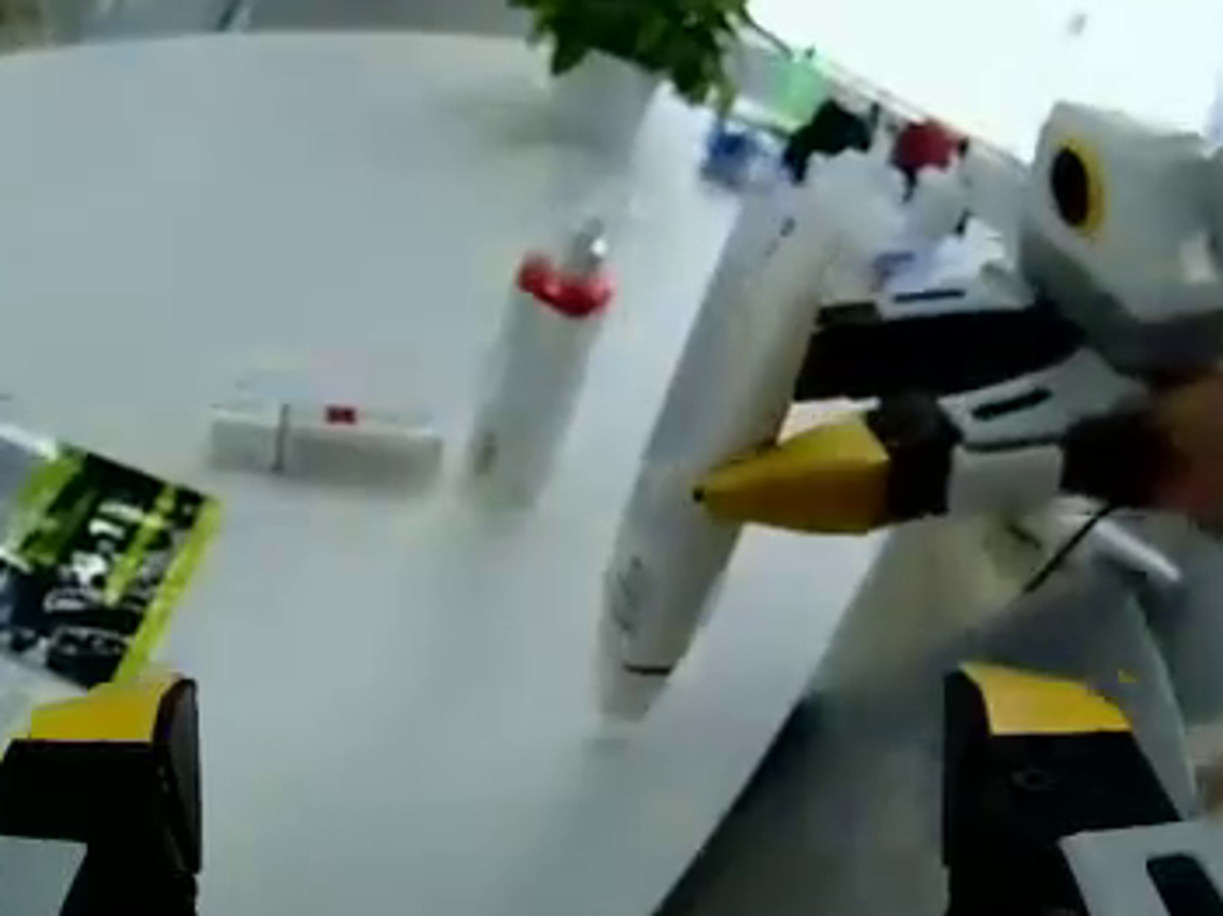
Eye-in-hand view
<question>Would a 2.7 inches slot accommodate the bottle at (x=559, y=304) widthwise? Write 1 for yes and 0 for no.</question>
<answer>1</answer>
<question>In this image, which is closer: the potted plant at (x=635, y=1) or the white tube at (x=743, y=350)? Tell me briefly.</question>
<answer>The white tube is closest.</answer>
<question>Depth of the bottle at (x=559, y=304) from the viewer? No need to be exact. Tell me briefly.</question>
<answer>It's roughly 13 inches from the lens.</answer>
<question>What distance is there between the bottle at (x=559, y=304) and the potted plant at (x=635, y=1)? No need to be exact. Tell me briefly.</question>
<answer>I get 29 inches.</answer>
